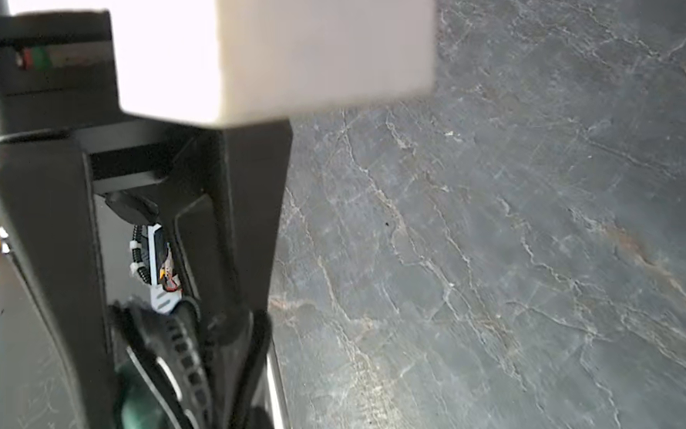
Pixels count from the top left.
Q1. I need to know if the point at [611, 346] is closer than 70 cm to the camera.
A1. yes

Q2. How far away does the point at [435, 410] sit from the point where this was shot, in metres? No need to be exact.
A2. about 0.37 m

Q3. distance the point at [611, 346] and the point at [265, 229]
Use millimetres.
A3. about 267 mm

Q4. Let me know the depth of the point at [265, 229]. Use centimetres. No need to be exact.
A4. about 14 cm

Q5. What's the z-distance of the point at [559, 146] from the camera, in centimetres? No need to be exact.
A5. about 40 cm

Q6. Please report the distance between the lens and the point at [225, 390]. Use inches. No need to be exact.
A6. about 4 in

